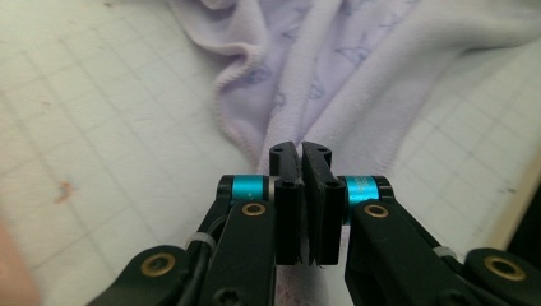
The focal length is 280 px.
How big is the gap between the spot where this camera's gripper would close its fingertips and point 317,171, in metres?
0.029

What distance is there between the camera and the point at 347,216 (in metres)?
0.079

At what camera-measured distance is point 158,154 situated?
0.446 ft

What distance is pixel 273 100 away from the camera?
0.145 metres

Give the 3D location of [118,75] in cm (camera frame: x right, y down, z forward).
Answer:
(-8.7, -4.4, 15.7)

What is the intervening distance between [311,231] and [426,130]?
0.123 m

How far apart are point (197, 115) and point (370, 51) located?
109 millimetres

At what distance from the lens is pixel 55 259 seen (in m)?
0.108

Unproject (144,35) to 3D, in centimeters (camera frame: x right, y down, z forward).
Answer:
(-8.0, -7.5, 17.7)

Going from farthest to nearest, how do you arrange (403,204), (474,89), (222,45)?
1. (474,89)
2. (222,45)
3. (403,204)

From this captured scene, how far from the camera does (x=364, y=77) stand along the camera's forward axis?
5.99 inches

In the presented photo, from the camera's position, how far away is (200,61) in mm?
171

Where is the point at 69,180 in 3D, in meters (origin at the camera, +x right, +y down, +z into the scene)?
(-0.090, 0.013, 0.124)

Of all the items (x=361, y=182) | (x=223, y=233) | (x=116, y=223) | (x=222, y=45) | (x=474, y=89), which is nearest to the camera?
(x=223, y=233)

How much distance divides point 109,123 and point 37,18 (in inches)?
3.87

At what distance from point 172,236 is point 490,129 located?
195mm

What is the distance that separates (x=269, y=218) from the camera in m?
0.067

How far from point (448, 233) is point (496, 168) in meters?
0.059

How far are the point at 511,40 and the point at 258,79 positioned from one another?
0.680 ft

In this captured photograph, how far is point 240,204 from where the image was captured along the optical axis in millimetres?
73

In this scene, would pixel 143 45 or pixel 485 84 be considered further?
pixel 485 84

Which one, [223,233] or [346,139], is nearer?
[223,233]

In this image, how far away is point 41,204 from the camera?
11.7cm

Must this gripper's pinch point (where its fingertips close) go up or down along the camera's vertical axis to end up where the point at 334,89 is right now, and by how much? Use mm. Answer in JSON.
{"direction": "up", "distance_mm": 41}

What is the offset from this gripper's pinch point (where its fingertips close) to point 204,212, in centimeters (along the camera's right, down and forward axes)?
(-4.0, 2.1, 1.3)

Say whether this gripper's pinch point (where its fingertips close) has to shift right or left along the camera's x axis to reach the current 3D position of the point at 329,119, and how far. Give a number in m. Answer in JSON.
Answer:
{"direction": "right", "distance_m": 0.018}

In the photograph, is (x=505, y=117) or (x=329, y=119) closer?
(x=329, y=119)
